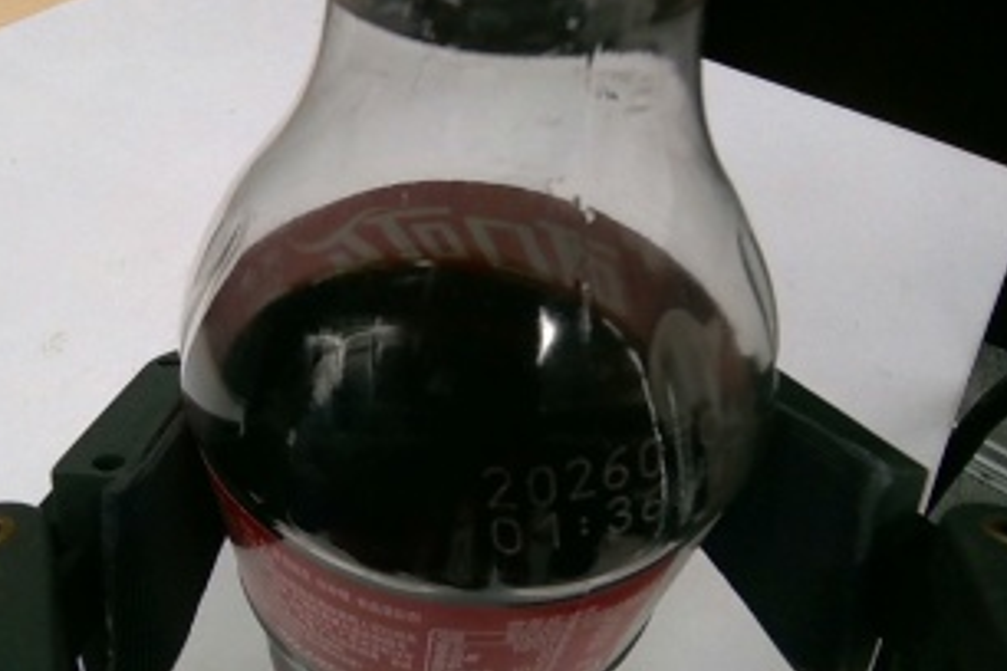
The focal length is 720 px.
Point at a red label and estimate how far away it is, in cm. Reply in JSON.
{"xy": [442, 659], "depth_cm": 7.7}
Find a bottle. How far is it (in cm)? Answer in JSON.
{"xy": [482, 310], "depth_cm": 6.8}
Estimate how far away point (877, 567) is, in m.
0.078
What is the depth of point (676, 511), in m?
0.074
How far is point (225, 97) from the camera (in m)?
0.370
